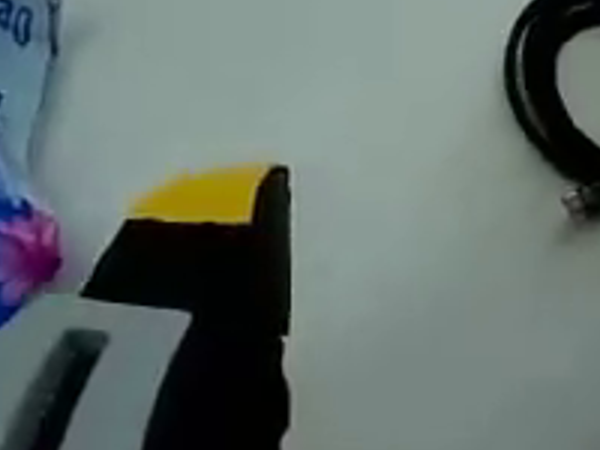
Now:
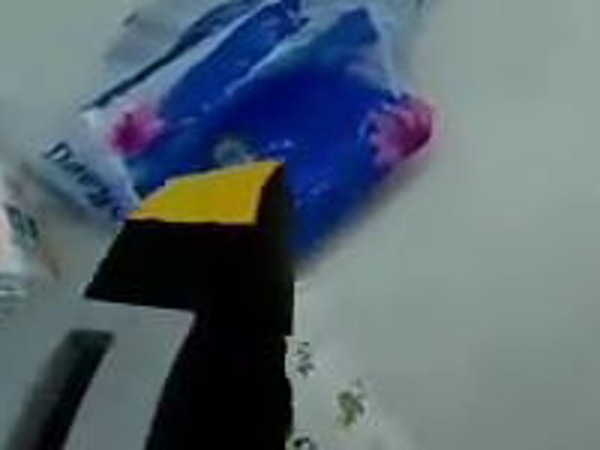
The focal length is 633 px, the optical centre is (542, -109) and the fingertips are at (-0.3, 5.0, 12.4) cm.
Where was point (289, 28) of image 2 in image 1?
out of view
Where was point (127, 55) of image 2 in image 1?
out of view
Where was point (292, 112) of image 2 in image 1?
out of view
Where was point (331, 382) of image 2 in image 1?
out of view
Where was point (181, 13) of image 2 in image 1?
out of view
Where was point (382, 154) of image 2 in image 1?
[7, 289]
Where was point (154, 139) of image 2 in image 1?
out of view
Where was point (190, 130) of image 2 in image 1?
out of view
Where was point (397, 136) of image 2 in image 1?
[20, 263]
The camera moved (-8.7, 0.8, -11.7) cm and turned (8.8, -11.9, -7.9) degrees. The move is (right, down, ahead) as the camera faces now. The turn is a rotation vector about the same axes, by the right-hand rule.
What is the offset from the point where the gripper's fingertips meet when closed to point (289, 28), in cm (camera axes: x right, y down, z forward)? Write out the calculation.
Same point in image 1: out of view, so can't triangulate
Estimated depth ≈ 26.7 cm
Right of the camera ≈ -11.5 cm
Down from the camera ≈ 6.2 cm
Offset = (right, down, depth) - fingertips = (-11.5, 6.2, 26.7) - (-0.3, 5.0, 12.4) = (-11.2, 1.2, 14.3) cm
Between the fingers? no
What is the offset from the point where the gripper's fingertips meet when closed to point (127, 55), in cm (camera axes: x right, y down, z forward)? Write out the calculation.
Same point in image 1: out of view, so can't triangulate
Estimated depth ≈ 24.4 cm
Right of the camera ≈ -19.5 cm
Down from the camera ≈ 7.7 cm
Offset = (right, down, depth) - fingertips = (-19.5, 7.7, 24.4) - (-0.3, 5.0, 12.4) = (-19.2, 2.7, 12.0) cm
Between the fingers? no
